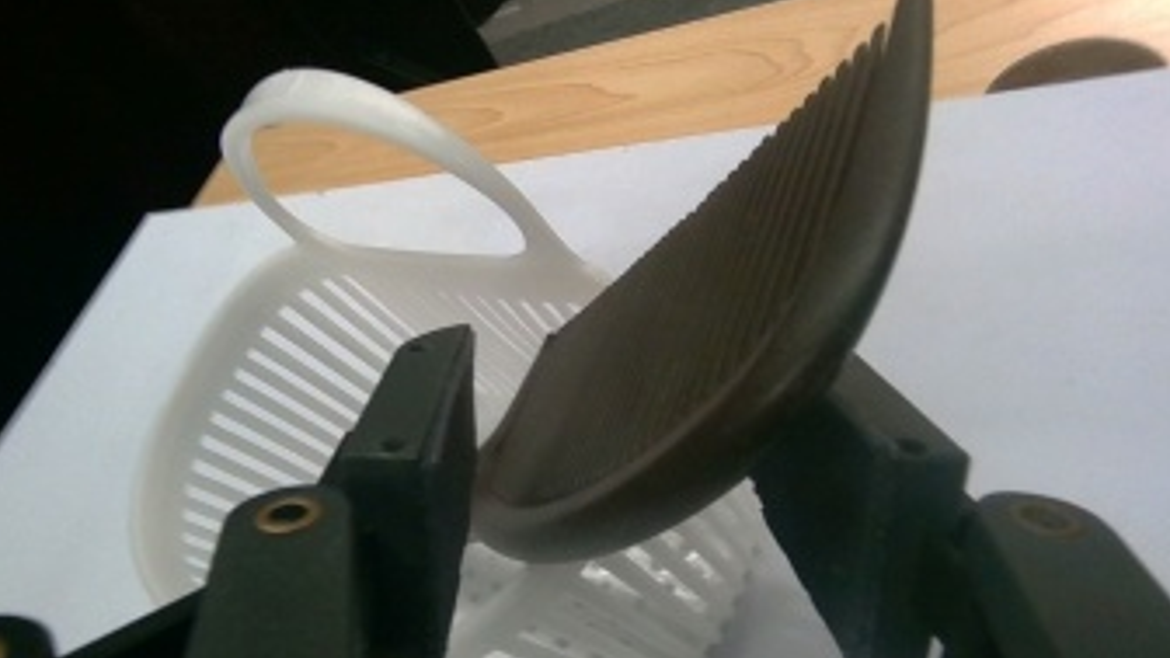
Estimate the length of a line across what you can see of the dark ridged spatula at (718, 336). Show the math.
Actual size ≈ 6.0 cm
Edges: (503, 548), (923, 136)
Size in the image = √((923 − 503)² + (548 − 136)²) = 588 px
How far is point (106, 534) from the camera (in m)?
0.358
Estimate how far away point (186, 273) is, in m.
0.464
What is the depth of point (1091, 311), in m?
0.183
